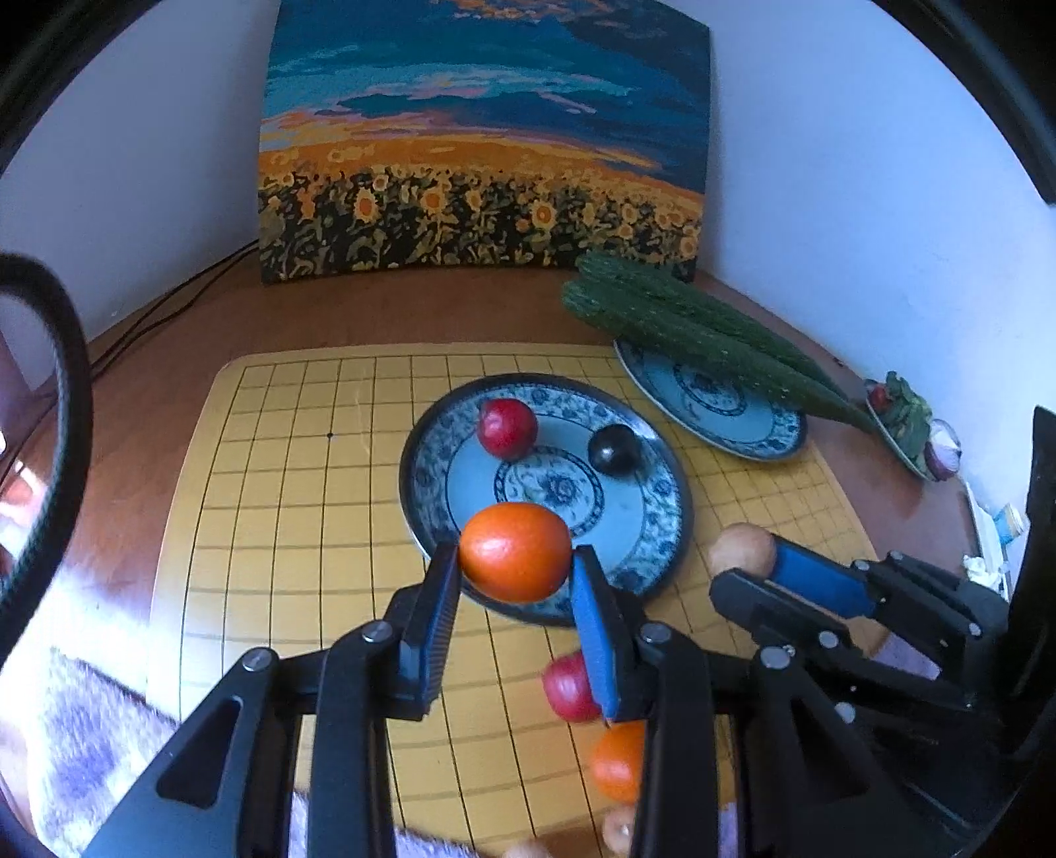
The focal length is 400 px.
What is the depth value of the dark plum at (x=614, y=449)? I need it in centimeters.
Approximately 19.9 centimeters.

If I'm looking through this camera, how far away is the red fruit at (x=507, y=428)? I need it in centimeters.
19.1 centimeters or so.

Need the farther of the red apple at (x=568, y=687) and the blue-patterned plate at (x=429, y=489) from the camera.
The blue-patterned plate, it's more distant.

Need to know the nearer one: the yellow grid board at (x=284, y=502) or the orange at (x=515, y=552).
It looks like the orange is nearer.

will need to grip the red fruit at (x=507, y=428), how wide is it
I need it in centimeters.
I'd estimate 3.0 centimeters.

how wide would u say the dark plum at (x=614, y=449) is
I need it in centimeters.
I'd estimate 2.9 centimeters.

